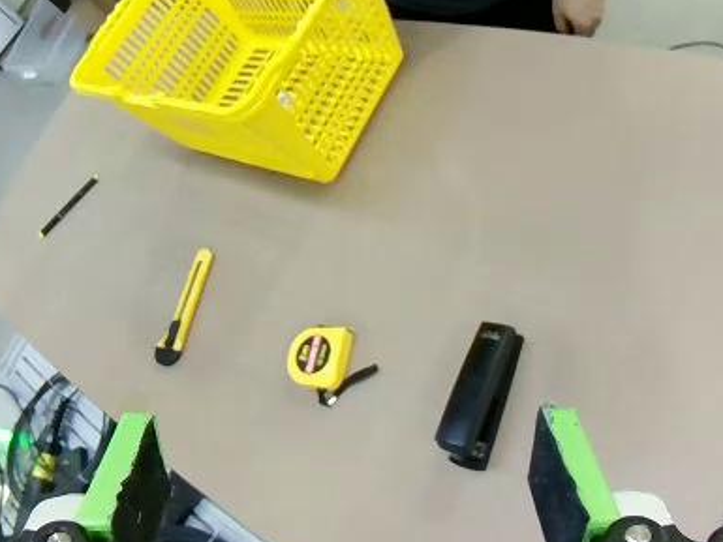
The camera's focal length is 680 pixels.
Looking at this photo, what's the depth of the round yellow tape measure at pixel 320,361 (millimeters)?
640 mm
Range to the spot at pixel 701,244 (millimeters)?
533 mm
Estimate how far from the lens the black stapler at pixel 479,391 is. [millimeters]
530 mm
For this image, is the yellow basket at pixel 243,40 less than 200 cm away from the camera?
yes
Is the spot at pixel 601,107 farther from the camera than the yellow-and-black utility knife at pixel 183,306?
no
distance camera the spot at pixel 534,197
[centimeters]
62.8 cm
